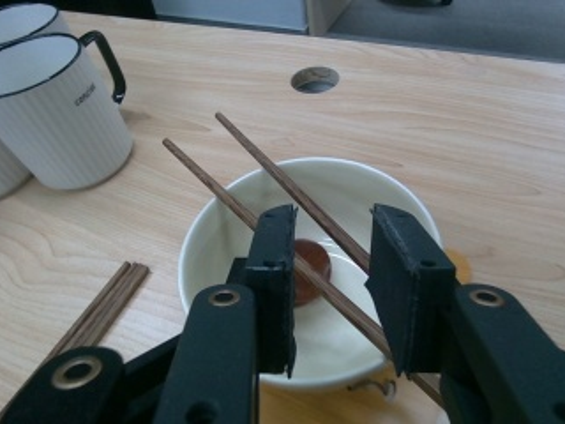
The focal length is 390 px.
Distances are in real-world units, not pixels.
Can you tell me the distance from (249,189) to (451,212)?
0.471 feet

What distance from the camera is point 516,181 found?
0.27 meters

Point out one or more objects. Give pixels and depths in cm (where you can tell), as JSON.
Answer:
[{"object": "brown spoon", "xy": [311, 262]}, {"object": "white bowl", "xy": [343, 186], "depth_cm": 21.5}]

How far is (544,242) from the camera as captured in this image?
0.23 m

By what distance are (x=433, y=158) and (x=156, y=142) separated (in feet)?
0.80

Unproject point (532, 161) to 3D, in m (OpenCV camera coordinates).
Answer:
(0.189, -0.038, 0.279)

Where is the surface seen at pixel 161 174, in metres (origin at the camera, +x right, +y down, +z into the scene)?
(-0.102, -0.032, 0.330)

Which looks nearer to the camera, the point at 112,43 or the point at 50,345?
the point at 50,345

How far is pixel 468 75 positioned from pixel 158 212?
31.1 centimetres

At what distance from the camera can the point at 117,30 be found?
0.53 meters

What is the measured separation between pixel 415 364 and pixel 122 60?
0.50 meters

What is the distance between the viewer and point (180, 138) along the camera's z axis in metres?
0.36

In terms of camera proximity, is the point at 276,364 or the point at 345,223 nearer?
the point at 276,364

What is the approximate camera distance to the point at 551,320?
20.5 cm

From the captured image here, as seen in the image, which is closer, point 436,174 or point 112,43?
point 436,174

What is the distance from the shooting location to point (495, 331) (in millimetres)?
59

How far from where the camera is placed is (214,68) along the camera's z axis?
0.43m

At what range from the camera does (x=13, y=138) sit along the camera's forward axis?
285 mm
